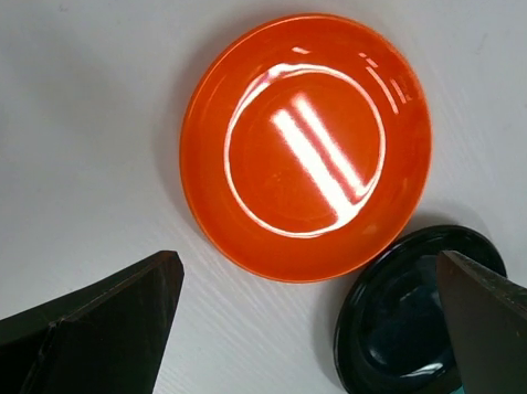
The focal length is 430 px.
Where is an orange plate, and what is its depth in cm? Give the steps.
Position in the image: (306, 134)
Endpoints: (305, 14), (305, 280)
Size in pixels = 280 − 14 = 266 px
Physical size ≈ 15.0 cm
Distance from the camera = focal length × physical size / size in pixels = 430 × 15.0 / 266 = 24.2 cm
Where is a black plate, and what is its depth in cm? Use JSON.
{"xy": [394, 361], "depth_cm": 32.1}
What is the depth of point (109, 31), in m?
0.201
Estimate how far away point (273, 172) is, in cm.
24.8
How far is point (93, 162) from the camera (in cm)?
21.3
